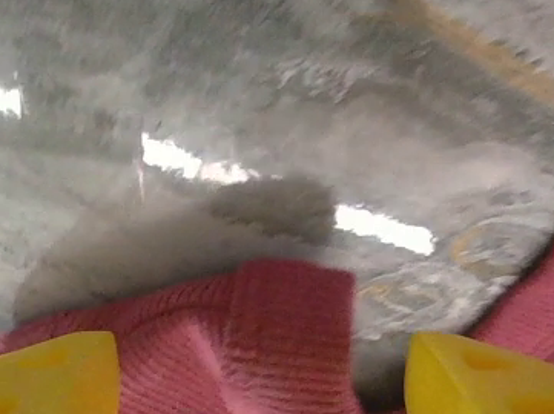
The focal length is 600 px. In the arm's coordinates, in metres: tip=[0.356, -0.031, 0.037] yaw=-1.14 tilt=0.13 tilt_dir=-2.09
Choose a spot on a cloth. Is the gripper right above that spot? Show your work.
Cloth: at (240, 413)
Spot straight below the gripper: (259, 338)
Gap right in the image ≈ -0.004 m
Gap up in the image ≈ -0.013 m
Image right, in the arm's axes = (cos(yaw), sin(yaw)) = (cos(-1.14), sin(-1.14)) = (0.418, -0.909)
Image up, in the arm's axes = (-sin(yaw), cos(yaw)) = (0.909, 0.418)
Move = gap right · image right + gap up · image up = -0.004 · (0.418, -0.909) + (-0.013) · (0.909, 0.418) = (-0.013, -0.002) m
Target = tip + move = (0.356, -0.031) + (-0.013, -0.002) = (0.343, -0.033) m
Length of the move = √((-0.013)² + (-0.002)²) = 0.013 m
Lined up (within 0.02 m)? 0.013 < 0.02, so yes
